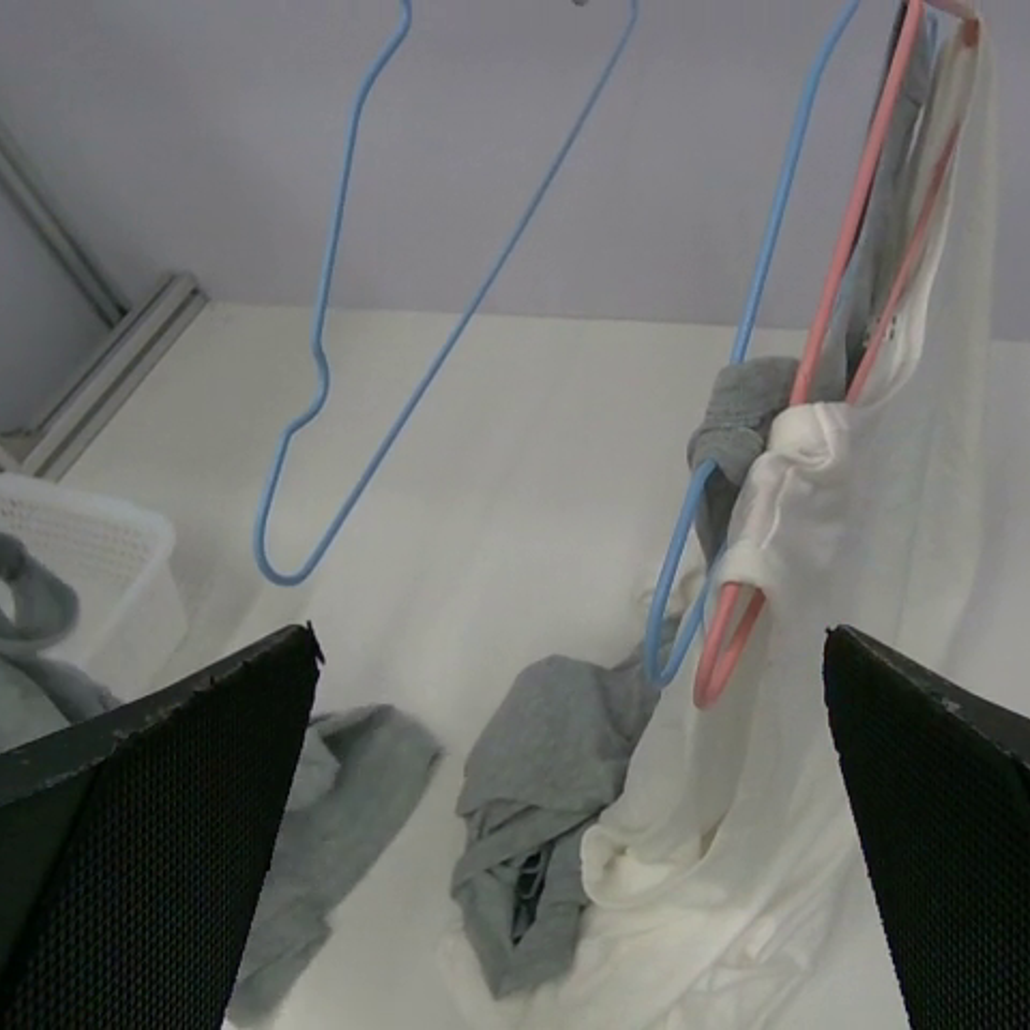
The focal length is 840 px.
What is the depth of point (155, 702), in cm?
10.6
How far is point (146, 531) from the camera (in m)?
0.612
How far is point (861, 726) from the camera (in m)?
0.132
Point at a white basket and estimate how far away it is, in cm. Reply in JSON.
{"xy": [104, 546], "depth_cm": 65.2}
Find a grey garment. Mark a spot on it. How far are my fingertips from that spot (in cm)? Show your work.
Where the fingertips would meet: pixel (562, 636), depth ≈ 14.9 cm
Grey garment: pixel (548, 762), depth ≈ 49.5 cm
Ahead = object depth − fingertip depth = 49.5 − 14.9 = 34.6 cm
Right of the fingertips ≈ -1.7 cm
Down from the fingertips ≈ 12.2 cm
Total distance = √(ahead² + right² + down²) = √(34.6² + (-1.7)² + 12.2²) = 36.7 cm
